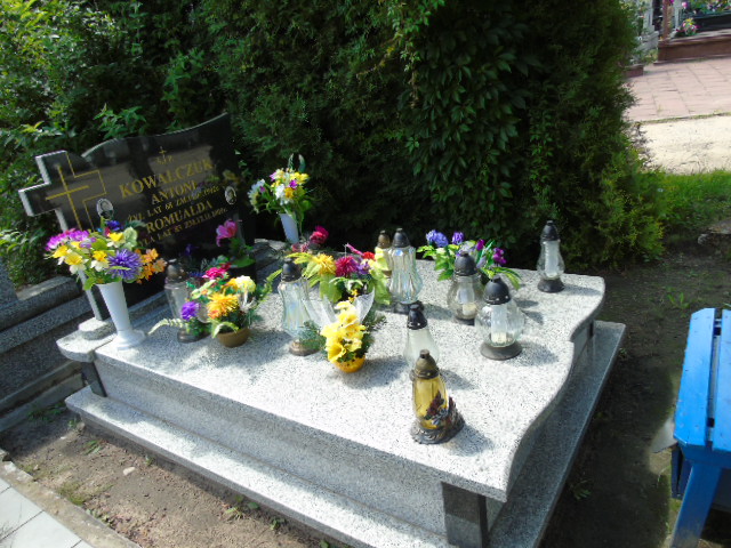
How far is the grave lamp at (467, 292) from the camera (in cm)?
198.1
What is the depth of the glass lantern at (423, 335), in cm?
169.9
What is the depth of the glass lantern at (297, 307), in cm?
194.9
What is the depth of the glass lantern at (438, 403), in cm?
142.5
